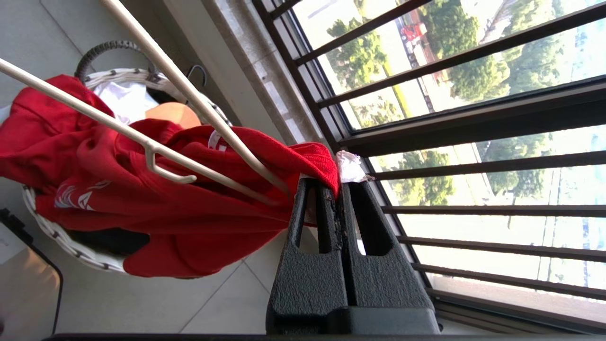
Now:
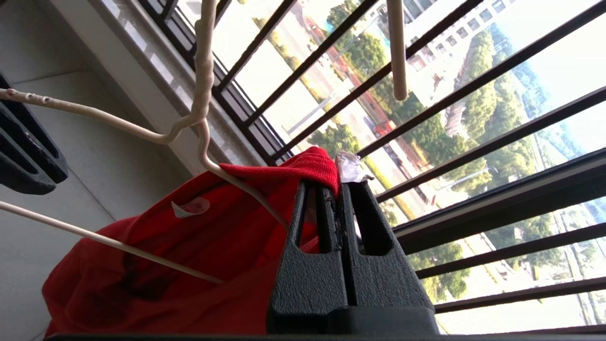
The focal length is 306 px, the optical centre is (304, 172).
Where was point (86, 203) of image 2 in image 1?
[68, 56]
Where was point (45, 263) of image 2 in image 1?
hidden
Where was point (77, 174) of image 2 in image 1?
[56, 21]
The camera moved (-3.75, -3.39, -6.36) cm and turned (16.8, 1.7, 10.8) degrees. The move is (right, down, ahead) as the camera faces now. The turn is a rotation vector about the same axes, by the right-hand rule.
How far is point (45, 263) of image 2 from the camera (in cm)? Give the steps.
Match in image 1: hidden, so can't triangulate
Estimated depth ≈ 75.2 cm
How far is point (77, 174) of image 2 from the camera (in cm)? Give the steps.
Match in image 1: (56, 21)
Lens distortion: small
With the camera's turn undone = (56, 21) rotated by (-16.8, -1.7, -10.8) degrees = (45, 164)
Shift in x = 45 - 77 = -32 px
Pixels from centre = 45 - 304 = -259 px
Depth = (focal length * move right - pixels from centre * move ahead) / shift = (306 * (-3.75) - (-259) * (-6.36)) / (-32) = (-1147.5 - 1647.24) / (-32) = -2794.74 / (-32) = 87.3 cm
